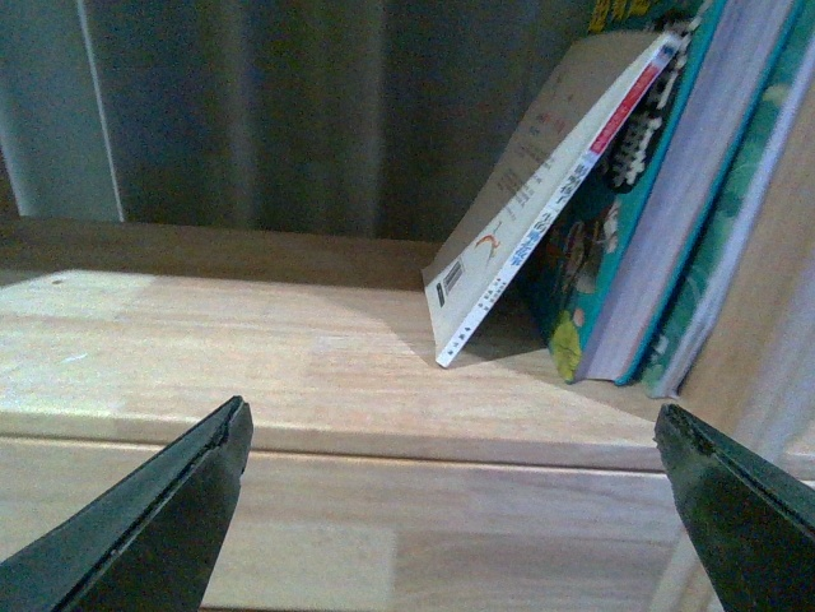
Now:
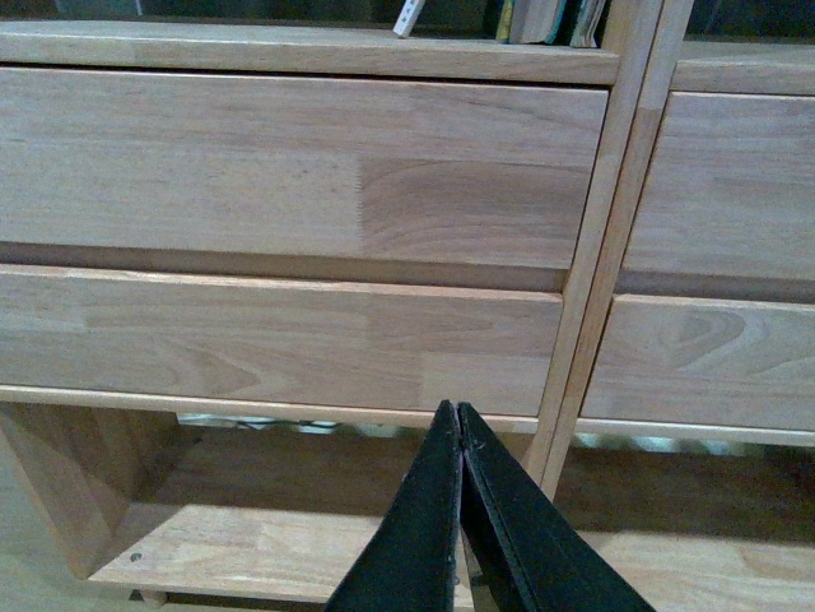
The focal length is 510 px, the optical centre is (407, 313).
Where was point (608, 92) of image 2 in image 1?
hidden
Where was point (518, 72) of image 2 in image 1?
[599, 459]
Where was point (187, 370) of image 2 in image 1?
out of view
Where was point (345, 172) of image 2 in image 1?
[378, 542]
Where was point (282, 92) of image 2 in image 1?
[306, 470]
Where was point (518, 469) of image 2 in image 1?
on the gripper
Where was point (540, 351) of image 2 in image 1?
out of view
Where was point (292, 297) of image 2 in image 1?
out of view
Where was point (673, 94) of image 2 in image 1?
hidden
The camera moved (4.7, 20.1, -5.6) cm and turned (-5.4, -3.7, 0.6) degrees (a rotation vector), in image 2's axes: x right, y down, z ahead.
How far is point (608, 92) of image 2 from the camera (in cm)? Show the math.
In image 1: hidden, so can't triangulate
Depth by eye ≈ 32.1 cm
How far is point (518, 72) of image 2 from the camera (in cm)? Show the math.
In image 1: (599, 459)
Lens distortion: small
Without the rotation = (599, 459) rotated by (5.4, 3.7, -0.6) degrees = (634, 409)
Disparity in y = 409 − 72 = 337 px
Pixels from centre = 409 − 313 = 96 px
Depth = (focal length × move down − pixels from centre × move ahead) ÷ disparity = (510 × 20.1 − 96 × (-5.6)) ÷ 337 = (10251 − (-537.6)) ÷ 337 = 10788.6 ÷ 337 = 32.0 cm
